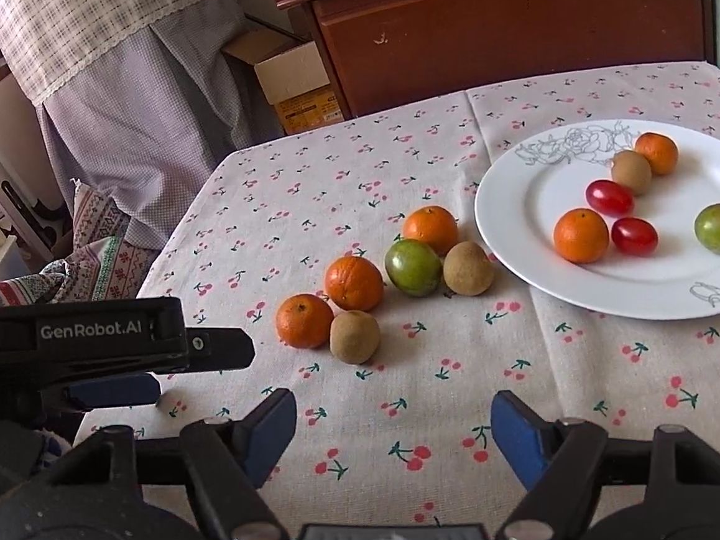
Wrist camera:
Q1. Sorting the image centre and the red tomato located at (634, 234) by x ascending, which comes first, the centre or the object?
A1. the centre

Q2. The arm nudges the brown fruit located at (468, 274) directly toward the red tomato located at (634, 234). In which image direction does the brown fruit located at (468, 274) move, right or left?
A2. right

